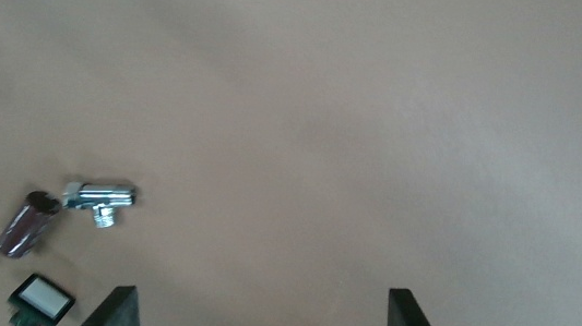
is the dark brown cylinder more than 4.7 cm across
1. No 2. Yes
1
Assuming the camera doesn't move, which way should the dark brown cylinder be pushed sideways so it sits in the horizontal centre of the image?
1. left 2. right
2
